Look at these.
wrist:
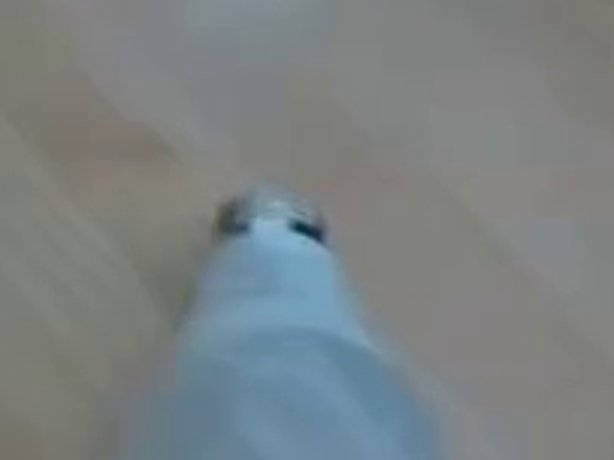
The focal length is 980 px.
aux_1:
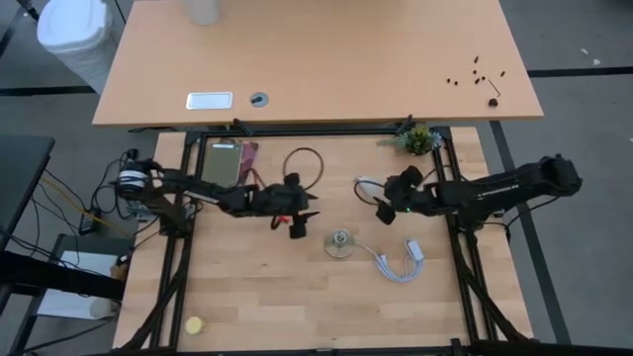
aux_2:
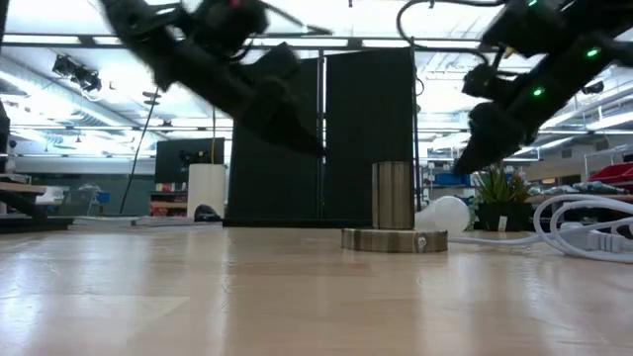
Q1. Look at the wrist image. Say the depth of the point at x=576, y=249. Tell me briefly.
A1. About 27.2cm from the camera.

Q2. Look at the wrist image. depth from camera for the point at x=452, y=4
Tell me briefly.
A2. Close to 31.6cm.

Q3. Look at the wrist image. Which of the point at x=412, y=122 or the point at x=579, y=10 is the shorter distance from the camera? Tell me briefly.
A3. The point at x=412, y=122 is closest.

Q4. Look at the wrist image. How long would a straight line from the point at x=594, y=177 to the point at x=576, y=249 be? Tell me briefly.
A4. Just about 2.8cm.

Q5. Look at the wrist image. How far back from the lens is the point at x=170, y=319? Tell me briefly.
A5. The point at x=170, y=319 sits about 22.4cm away.

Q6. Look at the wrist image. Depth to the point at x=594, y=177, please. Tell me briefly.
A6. Its depth is about 29.0cm.

